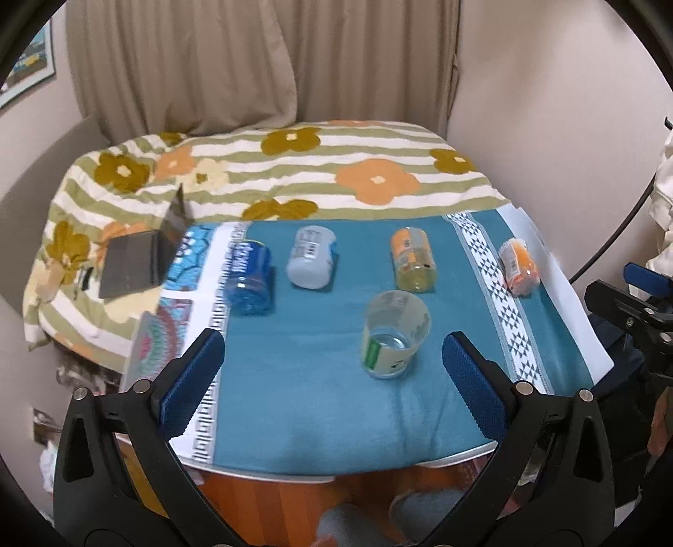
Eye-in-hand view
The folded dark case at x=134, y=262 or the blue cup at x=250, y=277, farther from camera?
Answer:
The folded dark case
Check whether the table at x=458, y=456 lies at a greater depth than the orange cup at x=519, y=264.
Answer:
No
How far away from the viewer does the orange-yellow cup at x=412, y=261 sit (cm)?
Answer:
Roughly 33.4 cm
